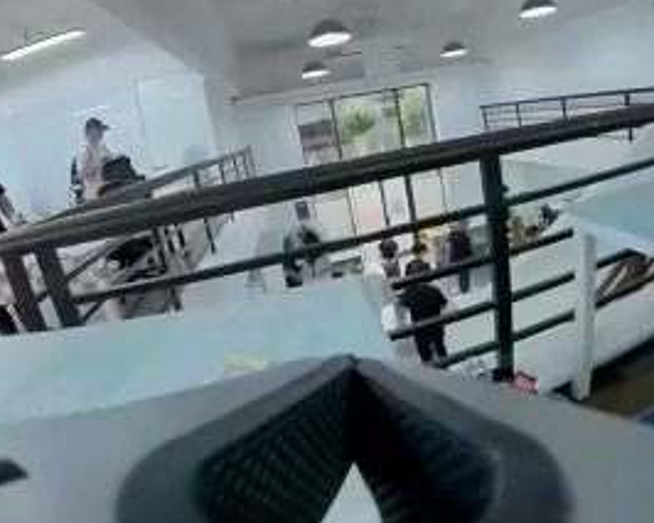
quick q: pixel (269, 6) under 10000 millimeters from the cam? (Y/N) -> Y
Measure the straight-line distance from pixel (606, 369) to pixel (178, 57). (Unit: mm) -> ~4104 millimeters
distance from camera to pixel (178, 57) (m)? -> ~3.243 meters
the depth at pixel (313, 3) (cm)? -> ~485.6 centimeters
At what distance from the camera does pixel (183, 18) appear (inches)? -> ~113.5 inches
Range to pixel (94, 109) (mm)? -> ~4270 millimeters
